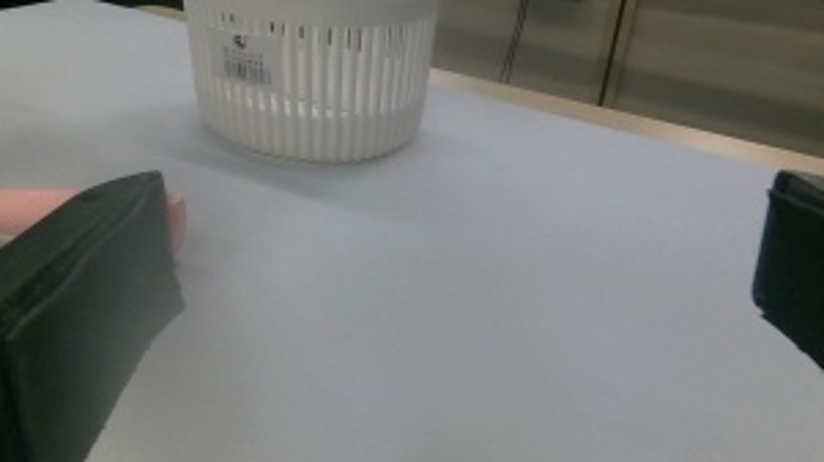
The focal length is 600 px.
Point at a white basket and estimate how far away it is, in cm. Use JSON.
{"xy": [310, 23], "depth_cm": 30.3}
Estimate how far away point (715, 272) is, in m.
0.276
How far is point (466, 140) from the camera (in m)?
0.388
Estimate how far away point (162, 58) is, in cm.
49.3
